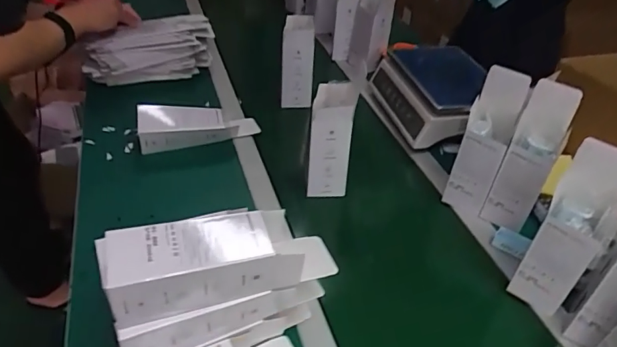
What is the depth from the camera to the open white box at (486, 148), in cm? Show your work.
Edge pixels: (512, 70), (458, 209)
Real size across the line of sight ≈ 25.6 cm
Apparent size = sqrt((512 - 458)^2 + (209 - 70)^2) = 149 px
Focal length ≈ 470 px
Distance = focal length * real size / apparent size = 470 * 25.6 / 149 = 80.8 cm
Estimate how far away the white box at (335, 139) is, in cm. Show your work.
Edge pixels: (338, 82), (323, 197)
Real size across the line of sight ≈ 20.5 cm
Apparent size = sqrt((338 - 323)^2 + (197 - 82)^2) = 116 px
Distance = focal length * real size / apparent size = 470 * 20.5 / 116 = 83.1 cm
